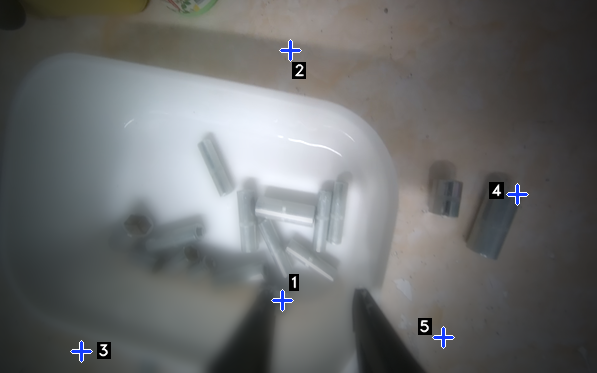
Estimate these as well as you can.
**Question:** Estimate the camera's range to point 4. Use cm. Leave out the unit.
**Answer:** 16.3

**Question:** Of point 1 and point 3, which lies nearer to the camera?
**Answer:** point 1

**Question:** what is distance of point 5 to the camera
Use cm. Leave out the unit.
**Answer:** 17.6

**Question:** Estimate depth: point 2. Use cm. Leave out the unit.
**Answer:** 17.4

